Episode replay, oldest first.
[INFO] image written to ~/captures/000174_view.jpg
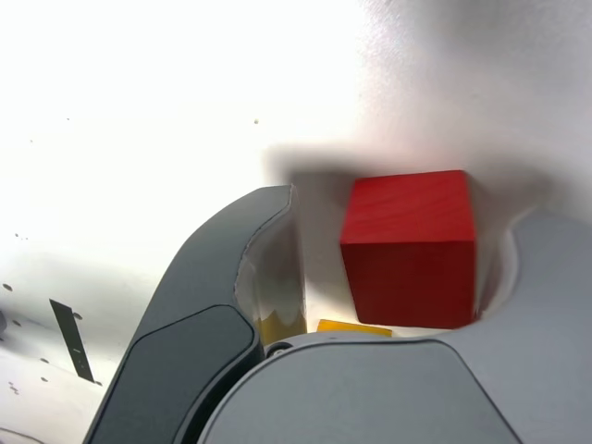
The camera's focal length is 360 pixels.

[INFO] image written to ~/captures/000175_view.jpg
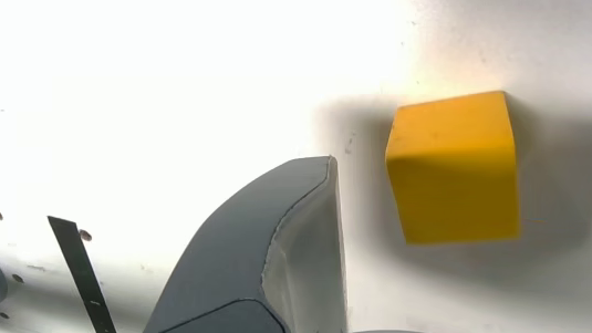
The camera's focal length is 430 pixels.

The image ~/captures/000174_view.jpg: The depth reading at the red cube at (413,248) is 4.3 in.
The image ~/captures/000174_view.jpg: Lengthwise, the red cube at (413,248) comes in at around 2.2 in.
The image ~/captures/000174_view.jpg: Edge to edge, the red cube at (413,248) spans 1.5 in.
